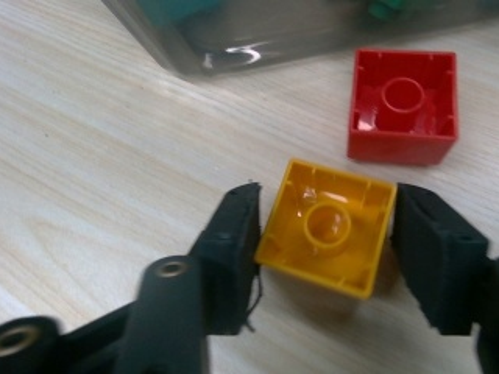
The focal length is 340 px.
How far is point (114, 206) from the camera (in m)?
0.126
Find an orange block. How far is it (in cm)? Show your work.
Position in the image: (320, 245)
Edges: (271, 214), (383, 242)
Size in the image = sqrt((383 - 271)**2 + (242 - 214)**2) = 115 px
True size ~ 2.8 cm
Distance = focal length * true size / size in the image = 340 * 2.8 / 115 = 8.3 cm
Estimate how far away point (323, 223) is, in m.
0.088
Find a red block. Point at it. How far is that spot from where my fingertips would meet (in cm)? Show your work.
Where the fingertips would meet: at (325, 206), depth ~ 11.2 cm
Red block: at (403, 111), depth ~ 10.4 cm
Ahead = object depth - fingertip depth = 10.4 - 11.2 = -0.8 cm
Right of the fingertips ~ 2.3 cm
Down from the fingertips ~ -3.0 cm
Distance = sqrt(ahead**2 + right**2 + down**2) = sqrt((-0.8)**2 + 2.3**2 + (-3.0)**2) = 3.9 cm
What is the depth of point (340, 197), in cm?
9.2
